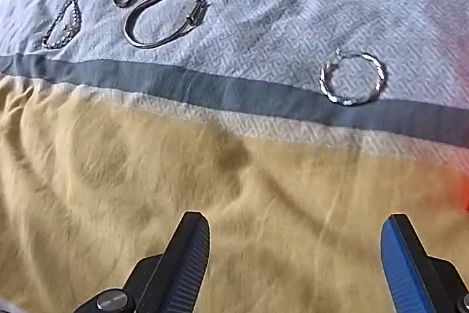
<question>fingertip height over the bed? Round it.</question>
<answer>The drop is 7 cm.</answer>
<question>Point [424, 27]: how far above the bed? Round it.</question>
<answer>Its height is 0 cm.</answer>
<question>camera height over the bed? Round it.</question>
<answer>It's 19 cm up.</answer>
